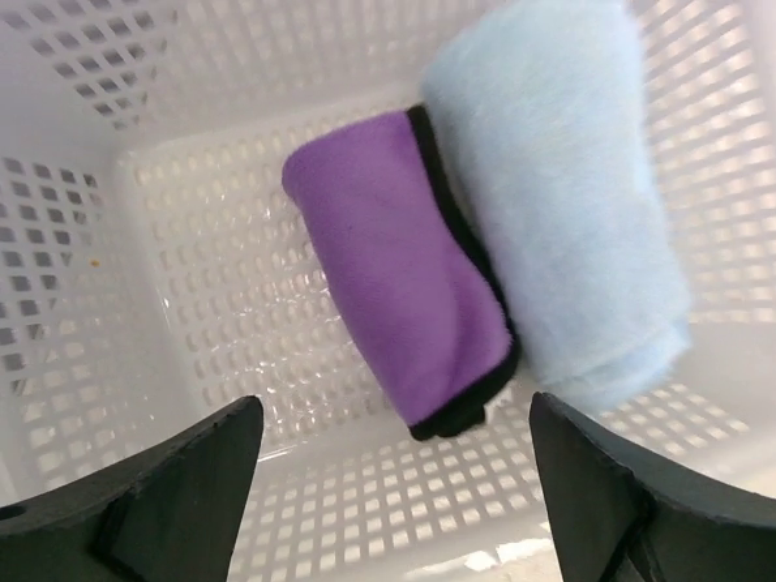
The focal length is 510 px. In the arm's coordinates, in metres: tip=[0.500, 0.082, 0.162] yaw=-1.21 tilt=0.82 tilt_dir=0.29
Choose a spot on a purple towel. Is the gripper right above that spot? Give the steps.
Purple towel: at (391, 281)
Spot straight below the gripper: (391, 363)
Gap right in the picture ≈ 0.001 m
Gap up in the picture ≈ 0.038 m
Picture right, in the arm's axes = (cos(yaw), sin(yaw)) = (cos(-1.21), sin(-1.21)) = (0.353, -0.936)
Picture up, in the arm's axes = (-sin(yaw), cos(yaw)) = (0.936, 0.353)
Move = gap right × picture right + gap up × picture up = 0.001 × (0.353, -0.936) + 0.038 × (0.936, 0.353) = (0.036, 0.012) m
New position = tip + move = (0.500, 0.082) + (0.036, 0.012) = (0.536, 0.094) m
Length of the move = √(0.036² + 0.012²) = 0.038 m
Lined up (within 0.02 m)? 0.038 ≥ 0.02, so no
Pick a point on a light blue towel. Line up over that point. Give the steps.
Light blue towel: at (561, 209)
Spot straight below the gripper: (391, 363)
Gap right in the picture ≈ 0.080 m
Gap up in the picture ≈ 0.073 m
Picture right, in the arm's axes = (cos(yaw), sin(yaw)) = (cos(-1.21), sin(-1.21)) = (0.353, -0.936)
Picture up, in the arm's axes = (-sin(yaw), cos(yaw)) = (0.936, 0.353)
Move = gap right × picture right + gap up × picture up = 0.080 × (0.353, -0.936) + 0.073 × (0.936, 0.353) = (0.097, -0.049) m
New position = tip + move = (0.500, 0.082) + (0.097, -0.049) = (0.597, 0.033) m
Length of the move = √(0.097² + (-0.049)²) = 0.109 m
Lined up before the move (within 0.02 m)? 0.109 ≥ 0.02, so no
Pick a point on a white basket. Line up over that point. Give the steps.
White basket: at (78, 260)
Spot straight below the gripper: (391, 363)
Gap right in the picture ≈ -0.145 m
Gap up in the picture ≈ 0.048 m
Picture right, in the arm's axes = (cos(yaw), sin(yaw)) = (cos(-1.21), sin(-1.21)) = (0.353, -0.936)
Picture up, in the arm's axes = (-sin(yaw), cos(yaw)) = (0.936, 0.353)
Move = gap right × picture right + gap up × picture up = -0.145 × (0.353, -0.936) + 0.048 × (0.936, 0.353) = (-0.006, 0.153) m
New position = tip + move = (0.500, 0.082) + (-0.006, 0.153) = (0.494, 0.235) m
Length of the move = √((-0.006)² + 0.153²) = 0.153 m
Lined up before the move (within 0.02 m)? 0.153 ≥ 0.02, so no
